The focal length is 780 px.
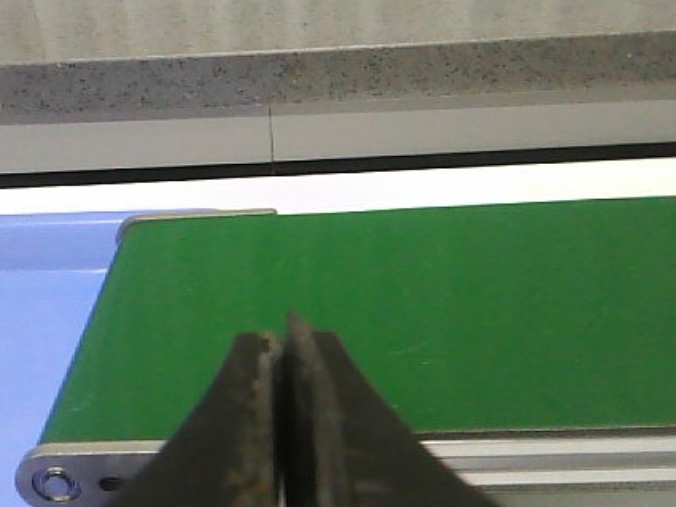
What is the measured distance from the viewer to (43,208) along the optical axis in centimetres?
54.0

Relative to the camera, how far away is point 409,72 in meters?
0.539

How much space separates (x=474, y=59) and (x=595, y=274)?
0.247 m

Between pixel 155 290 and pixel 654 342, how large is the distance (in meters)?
0.197

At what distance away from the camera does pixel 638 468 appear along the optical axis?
26.4cm

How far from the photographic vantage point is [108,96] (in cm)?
53.9

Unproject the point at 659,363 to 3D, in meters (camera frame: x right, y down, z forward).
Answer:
(0.111, 0.038, 0.285)

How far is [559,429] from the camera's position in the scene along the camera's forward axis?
261 millimetres

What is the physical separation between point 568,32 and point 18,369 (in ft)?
1.329

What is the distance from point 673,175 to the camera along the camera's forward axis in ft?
1.768

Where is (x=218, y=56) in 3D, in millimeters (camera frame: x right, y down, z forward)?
(-82, -136, 526)

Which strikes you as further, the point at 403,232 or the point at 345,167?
the point at 345,167

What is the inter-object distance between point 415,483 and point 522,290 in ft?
0.841

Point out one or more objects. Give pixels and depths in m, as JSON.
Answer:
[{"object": "green conveyor belt", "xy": [454, 304], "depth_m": 0.318}]

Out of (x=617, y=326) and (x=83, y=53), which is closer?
(x=617, y=326)

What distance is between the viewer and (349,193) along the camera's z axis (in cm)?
54.4

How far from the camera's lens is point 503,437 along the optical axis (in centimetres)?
26.2

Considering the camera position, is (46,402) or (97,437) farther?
(46,402)
